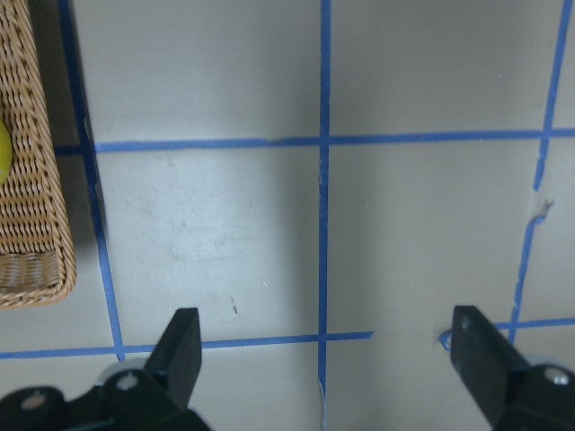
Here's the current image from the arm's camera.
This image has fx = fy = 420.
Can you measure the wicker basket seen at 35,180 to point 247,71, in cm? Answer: 22.6cm
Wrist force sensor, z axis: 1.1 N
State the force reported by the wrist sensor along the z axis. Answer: The wrist sensor reports 1.1 N along the z axis.
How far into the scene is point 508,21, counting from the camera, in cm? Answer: 41.3cm
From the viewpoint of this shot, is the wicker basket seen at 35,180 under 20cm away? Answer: No
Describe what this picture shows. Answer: A pale surface marked with blue lines is seen from above, with part of a woven basket holding something yellow at the left and dark gripper fingers at the bottom.
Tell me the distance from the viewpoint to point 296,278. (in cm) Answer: 47.8cm
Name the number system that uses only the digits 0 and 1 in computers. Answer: Binary
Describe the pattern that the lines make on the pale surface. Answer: The blue lines form a grid, with some gaps in it.
